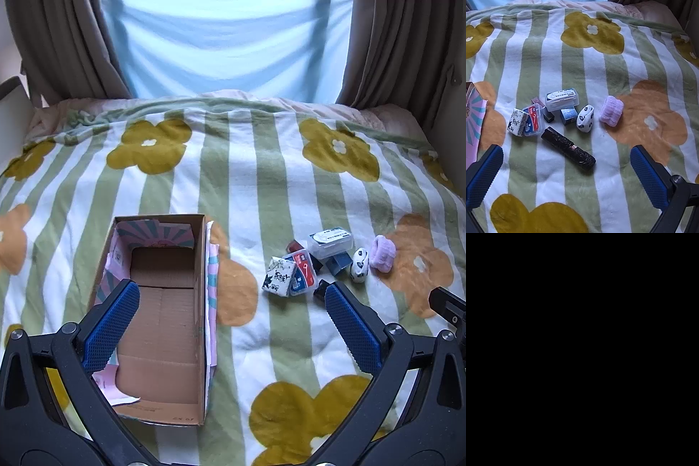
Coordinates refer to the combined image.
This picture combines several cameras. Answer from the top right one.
- How wide must the gripper open to fit around the black roll near (568, 148)?
- 3.9cm
- Length of the straight line joining the black roll near (568, 148) and the soft blanket near (615, 182)?
- 14.2cm
- Report the longest visible dimension of the black roll near (568, 148).
- 14.8cm
- How far is the black roll near (568, 148) from where the picture was taken?
- 35.0cm
